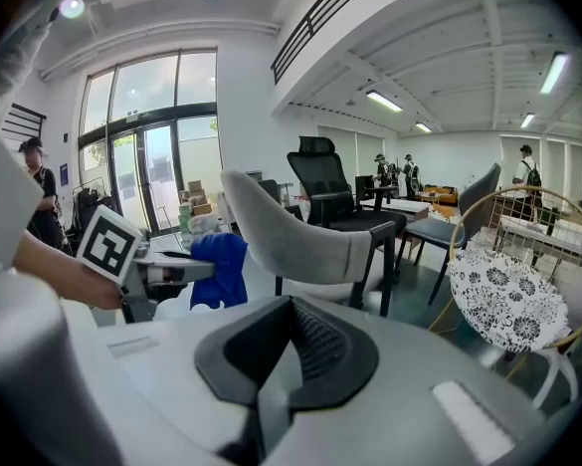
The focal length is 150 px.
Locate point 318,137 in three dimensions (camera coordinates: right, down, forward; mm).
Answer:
(228, -773, 1079)

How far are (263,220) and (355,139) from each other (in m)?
5.019

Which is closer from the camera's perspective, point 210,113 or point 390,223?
point 390,223

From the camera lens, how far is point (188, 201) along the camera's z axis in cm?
224.4

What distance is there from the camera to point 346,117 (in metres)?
3.485

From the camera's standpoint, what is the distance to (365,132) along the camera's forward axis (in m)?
3.889

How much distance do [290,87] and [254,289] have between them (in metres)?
2.945

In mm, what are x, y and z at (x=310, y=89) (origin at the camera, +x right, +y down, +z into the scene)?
(383, -2763, 2170)

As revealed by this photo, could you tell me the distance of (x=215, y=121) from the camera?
8.482 feet

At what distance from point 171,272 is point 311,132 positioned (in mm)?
4056

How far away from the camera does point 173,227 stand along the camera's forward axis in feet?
9.158

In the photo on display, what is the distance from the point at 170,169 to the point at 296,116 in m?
3.082

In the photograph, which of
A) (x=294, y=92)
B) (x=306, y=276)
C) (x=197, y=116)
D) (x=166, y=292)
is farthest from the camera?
(x=197, y=116)

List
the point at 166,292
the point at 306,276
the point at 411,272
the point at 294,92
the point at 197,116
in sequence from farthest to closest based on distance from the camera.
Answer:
the point at 197,116 → the point at 294,92 → the point at 411,272 → the point at 306,276 → the point at 166,292

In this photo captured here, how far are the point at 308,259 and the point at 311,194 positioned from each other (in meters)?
0.795

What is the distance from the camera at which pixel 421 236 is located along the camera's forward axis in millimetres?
683

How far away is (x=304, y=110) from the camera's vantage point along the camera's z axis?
117.24 inches

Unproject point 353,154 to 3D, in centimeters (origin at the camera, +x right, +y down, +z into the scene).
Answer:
(191.9, -237.1, 403.7)

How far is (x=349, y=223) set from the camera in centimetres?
86.8

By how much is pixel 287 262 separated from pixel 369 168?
537.2 centimetres

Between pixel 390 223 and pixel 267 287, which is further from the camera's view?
pixel 267 287

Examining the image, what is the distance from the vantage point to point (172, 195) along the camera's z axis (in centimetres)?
265.9

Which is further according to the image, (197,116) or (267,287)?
(197,116)
